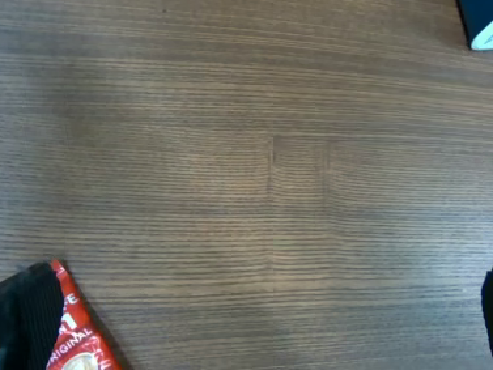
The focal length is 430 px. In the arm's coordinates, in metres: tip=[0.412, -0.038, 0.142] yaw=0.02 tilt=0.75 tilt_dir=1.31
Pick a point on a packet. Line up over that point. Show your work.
Packet: pixel (80, 351)
Going straight down, the gripper lands at: (202, 262)
Offset right in the image ≈ -0.058 m
Offset up in the image ≈ -0.042 m
Image right, in the arm's axes = (cos(yaw), sin(yaw)) = (cos(0.02), sin(0.02)) = (1.000, 0.020)
Image up, in the arm's axes = (-sin(yaw), cos(yaw)) = (-0.020, 1.000)
Move = offset right × image right + offset up × image up = -0.058 × (1.000, 0.020) + (-0.042) × (-0.020, 1.000) = (-0.057, -0.043) m
Target = tip + move = (0.412, -0.038) + (-0.057, -0.043) = (0.355, -0.081) m
Distance to move = √((-0.057)² + (-0.043)²) = 0.071 m
Lined up before the move (within 0.02 m)? 0.071 ≥ 0.02, so no
